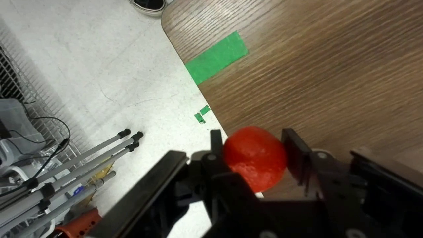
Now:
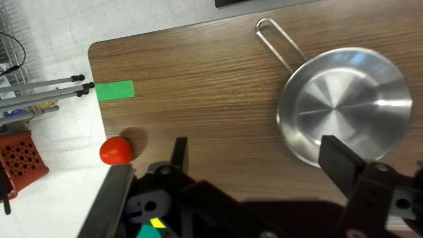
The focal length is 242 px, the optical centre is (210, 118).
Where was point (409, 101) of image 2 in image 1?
out of view
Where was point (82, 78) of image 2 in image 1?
[128, 132]
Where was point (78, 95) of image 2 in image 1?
[131, 150]
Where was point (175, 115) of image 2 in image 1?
[324, 48]
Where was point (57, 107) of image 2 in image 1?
[113, 172]
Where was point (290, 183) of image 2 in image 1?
out of view
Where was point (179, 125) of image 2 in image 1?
[336, 61]
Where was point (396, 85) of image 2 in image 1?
out of view
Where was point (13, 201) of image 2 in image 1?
out of view
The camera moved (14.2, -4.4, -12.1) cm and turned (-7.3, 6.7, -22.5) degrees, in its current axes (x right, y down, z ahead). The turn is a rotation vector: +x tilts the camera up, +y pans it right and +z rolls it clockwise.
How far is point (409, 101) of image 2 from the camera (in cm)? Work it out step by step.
Same point in image 1: out of view, so can't triangulate
Estimated depth: about 26.0 cm
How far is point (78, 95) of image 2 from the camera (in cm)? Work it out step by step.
Same point in image 1: (131, 150)
Lens distortion: small
Corrected for the turn = (131, 150) rotated by (7.3, -6.7, 22.5) degrees = (98, 81)
Disparity in x = 98 - 78 = 20 px
Pixels from centre = 98 - 210 = -112 px
Depth = (focal length * move right - pixels from centre * move ahead) / disparity = (242 * 14.2 - (-112) * (-12.1)) / 20 = (3436.4 - 1355.2) / 20 = 2081.2 / 20 = 104.1 cm
